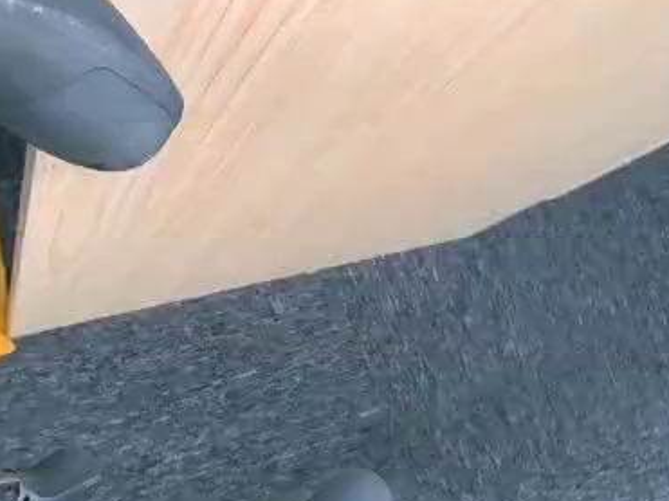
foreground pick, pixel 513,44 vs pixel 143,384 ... Pixel 513,44
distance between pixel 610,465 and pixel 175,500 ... 0.53 m
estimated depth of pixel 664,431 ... 1.04 m
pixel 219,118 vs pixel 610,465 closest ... Pixel 219,118
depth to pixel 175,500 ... 0.79 m
